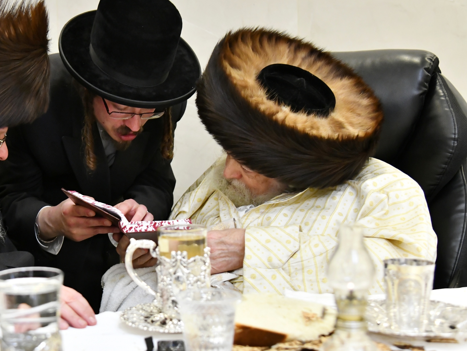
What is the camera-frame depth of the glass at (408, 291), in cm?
126.3
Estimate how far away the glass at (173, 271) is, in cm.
137.0
